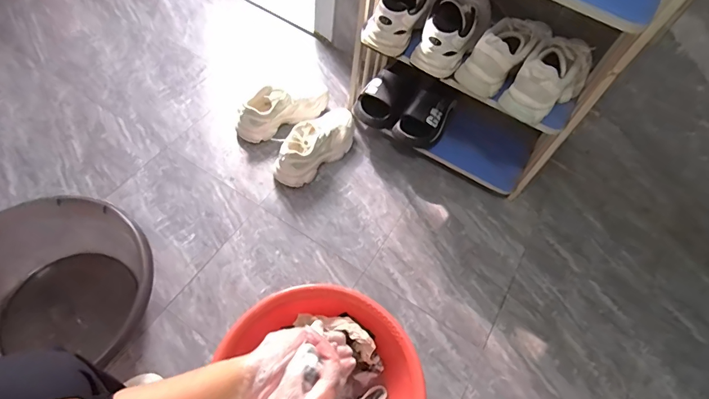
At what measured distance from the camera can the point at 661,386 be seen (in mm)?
854

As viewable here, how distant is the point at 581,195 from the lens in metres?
1.118

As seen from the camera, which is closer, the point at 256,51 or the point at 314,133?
the point at 314,133

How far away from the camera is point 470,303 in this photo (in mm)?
907

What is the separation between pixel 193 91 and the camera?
122.1cm

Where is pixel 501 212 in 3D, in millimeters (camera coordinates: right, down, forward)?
(380, 34, 1046)

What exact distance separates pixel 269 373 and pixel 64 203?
70.9 centimetres

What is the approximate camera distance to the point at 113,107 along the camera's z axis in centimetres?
116.3

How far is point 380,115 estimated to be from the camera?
1050 mm

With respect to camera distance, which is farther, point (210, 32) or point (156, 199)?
point (210, 32)

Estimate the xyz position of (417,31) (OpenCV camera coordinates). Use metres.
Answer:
(0.133, -0.355, 0.856)

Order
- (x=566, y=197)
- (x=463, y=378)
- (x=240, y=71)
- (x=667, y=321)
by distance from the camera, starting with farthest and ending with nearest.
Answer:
(x=240, y=71) > (x=566, y=197) > (x=667, y=321) > (x=463, y=378)

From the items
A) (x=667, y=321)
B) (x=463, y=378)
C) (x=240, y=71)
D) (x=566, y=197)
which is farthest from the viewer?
(x=240, y=71)

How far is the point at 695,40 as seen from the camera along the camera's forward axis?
789 millimetres

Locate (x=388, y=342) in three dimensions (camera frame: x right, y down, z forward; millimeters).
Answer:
(63, 264, 746)

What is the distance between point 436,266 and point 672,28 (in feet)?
2.230

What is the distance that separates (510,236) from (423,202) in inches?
9.11

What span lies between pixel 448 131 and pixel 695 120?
559 mm

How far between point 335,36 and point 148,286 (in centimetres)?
94.7

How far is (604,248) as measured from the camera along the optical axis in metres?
1.027

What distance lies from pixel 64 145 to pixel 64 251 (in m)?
0.376

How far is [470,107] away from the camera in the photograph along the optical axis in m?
1.148

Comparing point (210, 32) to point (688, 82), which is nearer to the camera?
point (688, 82)
